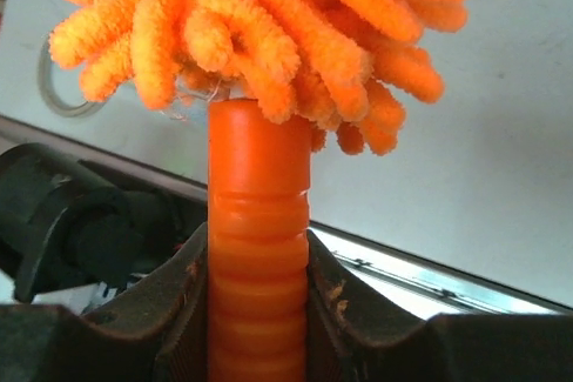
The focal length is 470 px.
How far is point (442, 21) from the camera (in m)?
0.11
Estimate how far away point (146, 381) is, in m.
0.05
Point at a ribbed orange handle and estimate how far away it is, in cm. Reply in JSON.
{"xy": [260, 159], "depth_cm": 10.2}
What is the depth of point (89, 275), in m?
0.28
